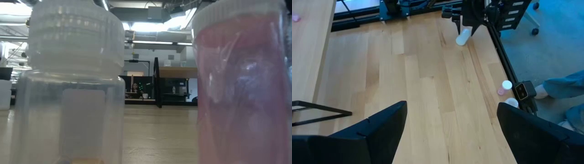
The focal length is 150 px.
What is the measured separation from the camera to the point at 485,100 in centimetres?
45.4

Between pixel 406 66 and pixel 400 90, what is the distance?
3.65 inches

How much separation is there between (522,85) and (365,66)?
52.4 cm

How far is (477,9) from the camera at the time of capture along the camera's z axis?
431mm

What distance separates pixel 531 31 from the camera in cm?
156.6

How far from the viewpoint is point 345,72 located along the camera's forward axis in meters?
0.53

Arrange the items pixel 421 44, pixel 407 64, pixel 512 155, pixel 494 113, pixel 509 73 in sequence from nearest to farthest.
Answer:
1. pixel 512 155
2. pixel 494 113
3. pixel 509 73
4. pixel 407 64
5. pixel 421 44

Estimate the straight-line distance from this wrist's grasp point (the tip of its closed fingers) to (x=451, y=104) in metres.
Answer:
0.35

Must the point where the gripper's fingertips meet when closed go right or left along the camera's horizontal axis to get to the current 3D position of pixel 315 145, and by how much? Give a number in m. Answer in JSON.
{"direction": "left", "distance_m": 0.043}

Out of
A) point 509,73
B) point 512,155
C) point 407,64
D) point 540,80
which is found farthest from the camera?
point 540,80

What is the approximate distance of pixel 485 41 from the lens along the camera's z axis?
54.8cm

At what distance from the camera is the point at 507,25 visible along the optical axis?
2.478 feet

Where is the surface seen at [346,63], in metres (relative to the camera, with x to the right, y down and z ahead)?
(-0.345, -0.072, 0.546)

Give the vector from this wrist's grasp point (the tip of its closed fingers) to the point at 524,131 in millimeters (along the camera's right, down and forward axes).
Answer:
(34, 6, -33)

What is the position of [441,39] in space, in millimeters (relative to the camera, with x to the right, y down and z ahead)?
(9, -167, 565)

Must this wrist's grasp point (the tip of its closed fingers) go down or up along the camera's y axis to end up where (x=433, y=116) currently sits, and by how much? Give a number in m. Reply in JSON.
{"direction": "down", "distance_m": 0.082}

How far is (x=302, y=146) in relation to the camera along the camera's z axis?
0.115 ft

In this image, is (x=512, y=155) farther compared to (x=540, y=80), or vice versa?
(x=540, y=80)

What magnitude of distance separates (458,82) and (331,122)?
421 millimetres

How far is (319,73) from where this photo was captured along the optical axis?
0.36 metres

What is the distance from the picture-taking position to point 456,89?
0.48 m

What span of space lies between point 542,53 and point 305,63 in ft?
5.75

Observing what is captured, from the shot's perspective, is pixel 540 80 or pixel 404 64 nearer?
pixel 404 64

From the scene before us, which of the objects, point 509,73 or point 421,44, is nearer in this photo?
point 509,73

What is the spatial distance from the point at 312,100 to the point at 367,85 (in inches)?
7.08

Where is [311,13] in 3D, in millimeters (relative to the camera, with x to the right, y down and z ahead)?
(-400, -220, 456)

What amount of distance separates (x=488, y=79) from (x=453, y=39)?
0.20 metres
